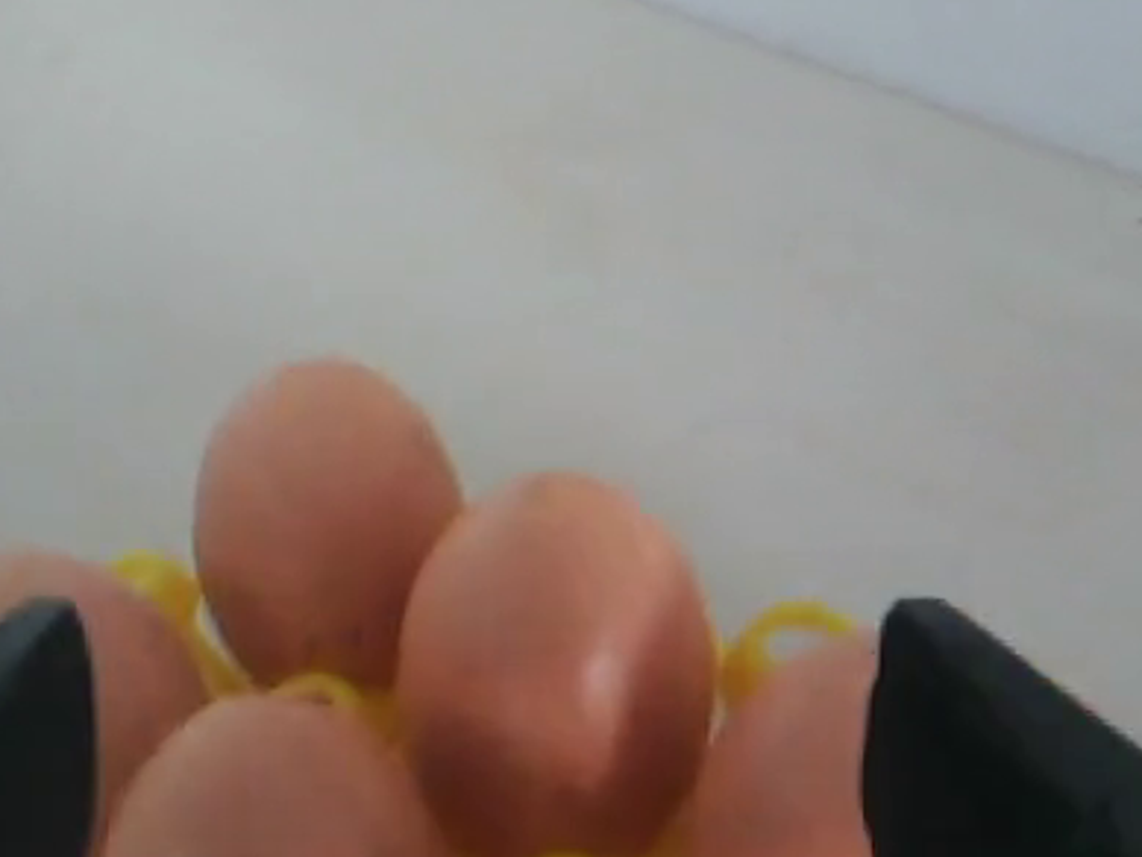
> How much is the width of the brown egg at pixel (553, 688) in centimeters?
4.1
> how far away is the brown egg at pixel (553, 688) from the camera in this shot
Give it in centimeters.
17.5
